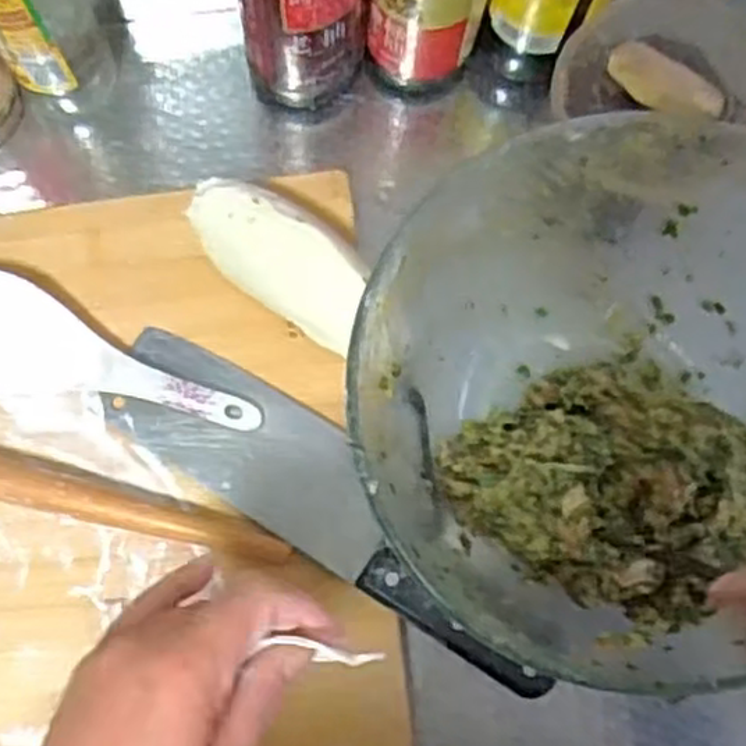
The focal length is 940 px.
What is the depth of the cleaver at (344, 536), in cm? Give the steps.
Endpoints: (103, 393), (553, 686)
Actual size: about 29.6 cm
Apparent size = sqrt((553 - 103)^2 + (686 - 393)^2) = 537 px
Distance = focal length * actual size / apparent size = 940 * 29.6 / 537 = 51.8 cm
